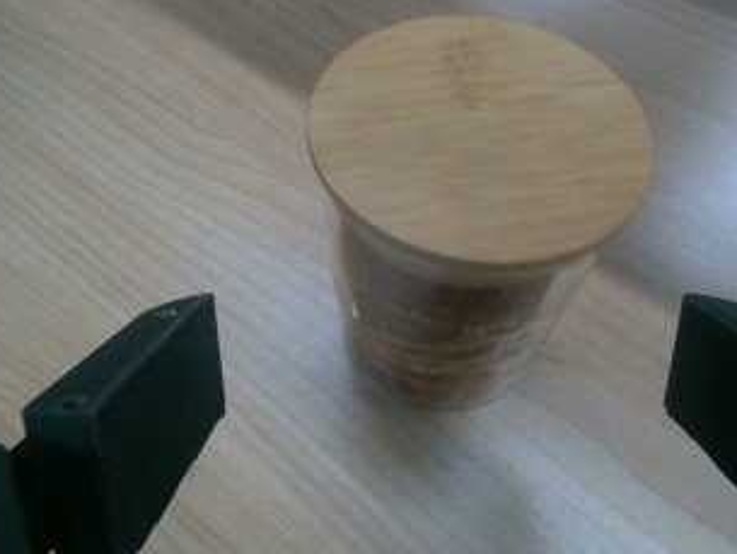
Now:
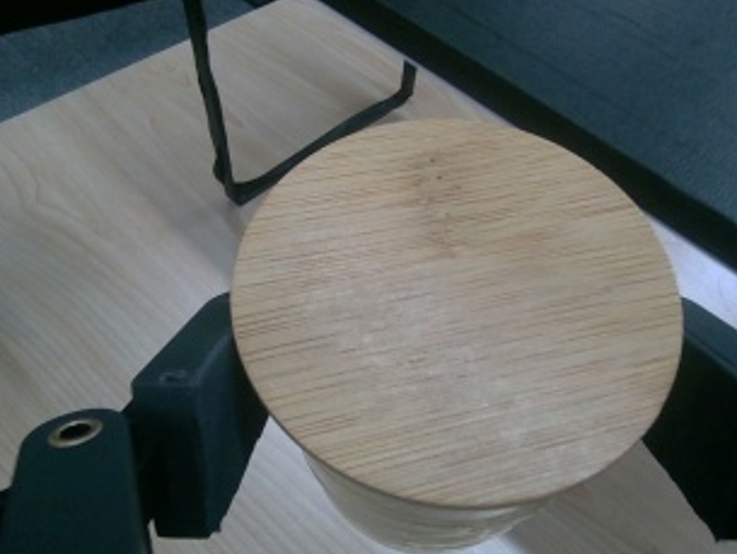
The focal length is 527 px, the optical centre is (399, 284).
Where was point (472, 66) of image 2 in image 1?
moved
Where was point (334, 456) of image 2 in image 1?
moved
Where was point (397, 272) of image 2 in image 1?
moved
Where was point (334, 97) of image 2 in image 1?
out of view
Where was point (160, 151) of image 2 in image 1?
out of view
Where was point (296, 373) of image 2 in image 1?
moved
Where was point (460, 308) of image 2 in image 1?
moved
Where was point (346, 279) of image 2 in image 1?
moved
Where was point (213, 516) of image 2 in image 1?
on the gripper
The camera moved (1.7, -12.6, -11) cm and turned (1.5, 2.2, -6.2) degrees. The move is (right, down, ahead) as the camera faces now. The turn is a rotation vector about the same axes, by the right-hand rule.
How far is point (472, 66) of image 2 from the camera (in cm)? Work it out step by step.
In image 1: it moved, so can't triangulate
Depth ~ 17.2 cm
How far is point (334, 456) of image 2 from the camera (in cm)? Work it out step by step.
In image 1: it moved, so can't triangulate
Depth ~ 6.5 cm
